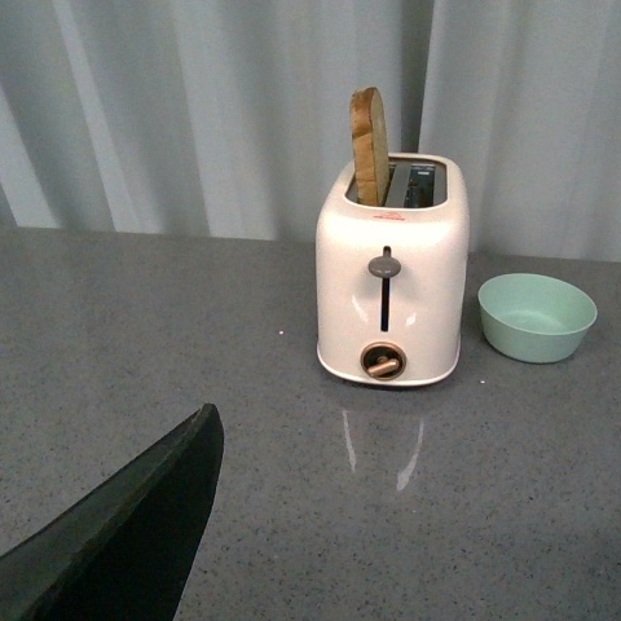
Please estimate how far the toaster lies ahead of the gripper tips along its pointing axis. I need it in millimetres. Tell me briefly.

Looks like 279 mm.

